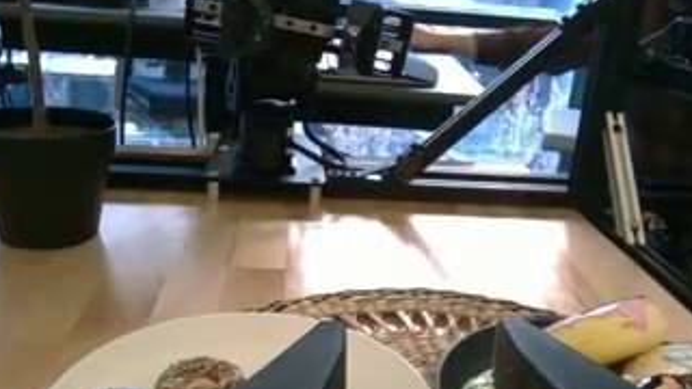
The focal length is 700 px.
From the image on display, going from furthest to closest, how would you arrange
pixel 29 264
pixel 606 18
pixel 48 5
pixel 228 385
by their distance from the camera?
pixel 48 5
pixel 606 18
pixel 29 264
pixel 228 385

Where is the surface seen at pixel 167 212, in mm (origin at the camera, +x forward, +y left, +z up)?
(653, 165, -18)

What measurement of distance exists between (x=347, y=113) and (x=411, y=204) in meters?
0.332

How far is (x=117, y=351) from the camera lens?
14.66 inches

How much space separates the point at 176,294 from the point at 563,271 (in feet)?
1.039

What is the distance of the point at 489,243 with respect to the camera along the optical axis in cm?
63.5

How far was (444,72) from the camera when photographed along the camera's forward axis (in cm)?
114.9

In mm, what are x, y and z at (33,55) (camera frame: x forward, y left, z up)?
(509, 223, 99)

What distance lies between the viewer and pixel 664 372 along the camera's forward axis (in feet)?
1.018

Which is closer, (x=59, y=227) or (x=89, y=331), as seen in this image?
(x=89, y=331)

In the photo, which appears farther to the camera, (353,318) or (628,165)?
(628,165)

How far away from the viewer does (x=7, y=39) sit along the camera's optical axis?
987 mm

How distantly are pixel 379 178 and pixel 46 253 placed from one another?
13.20 inches

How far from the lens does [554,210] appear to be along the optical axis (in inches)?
29.18

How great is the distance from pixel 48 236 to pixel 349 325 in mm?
256

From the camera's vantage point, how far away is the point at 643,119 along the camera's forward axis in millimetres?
779

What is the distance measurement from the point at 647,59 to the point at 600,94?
0.068 metres

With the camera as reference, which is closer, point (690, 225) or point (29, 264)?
point (29, 264)

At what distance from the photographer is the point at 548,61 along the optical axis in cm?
72.5

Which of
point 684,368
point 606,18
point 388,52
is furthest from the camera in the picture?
point 606,18

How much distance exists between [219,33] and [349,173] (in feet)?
0.791

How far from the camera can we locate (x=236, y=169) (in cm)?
72.7

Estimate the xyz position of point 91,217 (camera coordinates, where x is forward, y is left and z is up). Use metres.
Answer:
(0.568, 0.204, -0.019)
